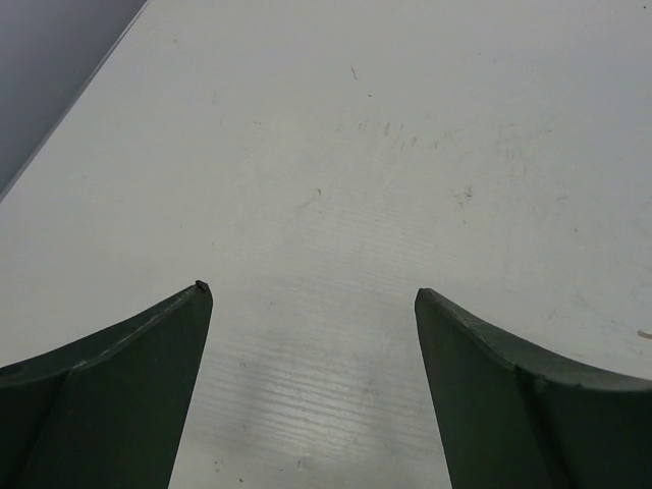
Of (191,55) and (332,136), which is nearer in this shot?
(332,136)

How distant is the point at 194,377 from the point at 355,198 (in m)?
0.17

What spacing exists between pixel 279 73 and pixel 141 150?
128 millimetres

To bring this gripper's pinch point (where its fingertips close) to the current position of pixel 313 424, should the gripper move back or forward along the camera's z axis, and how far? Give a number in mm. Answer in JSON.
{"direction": "forward", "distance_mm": 51}

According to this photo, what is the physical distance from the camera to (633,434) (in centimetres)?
4.8

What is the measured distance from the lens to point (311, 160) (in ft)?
0.93

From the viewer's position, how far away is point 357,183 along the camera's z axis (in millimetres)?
275

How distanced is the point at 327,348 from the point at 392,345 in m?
0.04

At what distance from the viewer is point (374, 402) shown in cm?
20.5

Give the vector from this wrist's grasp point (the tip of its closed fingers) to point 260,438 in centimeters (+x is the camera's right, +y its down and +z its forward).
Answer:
(-2.6, 7.6, 4.7)

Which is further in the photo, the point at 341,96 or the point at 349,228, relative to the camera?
the point at 341,96

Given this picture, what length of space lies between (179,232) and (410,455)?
0.18 m

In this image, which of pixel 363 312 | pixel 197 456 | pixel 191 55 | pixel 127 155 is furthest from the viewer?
pixel 191 55

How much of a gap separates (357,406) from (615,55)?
376 millimetres

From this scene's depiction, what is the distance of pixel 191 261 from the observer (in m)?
0.24

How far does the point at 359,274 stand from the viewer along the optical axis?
9.50 inches

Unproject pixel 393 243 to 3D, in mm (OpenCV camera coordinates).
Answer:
(44, -3, 252)

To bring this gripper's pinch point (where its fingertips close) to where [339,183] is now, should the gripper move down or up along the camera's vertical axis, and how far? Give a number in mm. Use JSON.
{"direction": "up", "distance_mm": 62}

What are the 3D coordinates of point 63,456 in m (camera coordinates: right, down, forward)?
(-0.045, 0.036, 0.069)

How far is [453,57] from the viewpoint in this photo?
344mm

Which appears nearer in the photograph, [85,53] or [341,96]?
[341,96]

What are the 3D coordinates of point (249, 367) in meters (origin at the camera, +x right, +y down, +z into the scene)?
(-0.040, 0.063, 0.214)

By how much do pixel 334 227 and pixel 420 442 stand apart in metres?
0.13

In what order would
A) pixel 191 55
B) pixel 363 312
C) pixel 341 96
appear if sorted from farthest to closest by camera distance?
1. pixel 191 55
2. pixel 341 96
3. pixel 363 312

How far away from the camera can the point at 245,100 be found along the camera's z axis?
315mm

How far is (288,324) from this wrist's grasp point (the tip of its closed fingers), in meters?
0.08

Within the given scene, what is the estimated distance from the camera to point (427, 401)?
0.21 meters
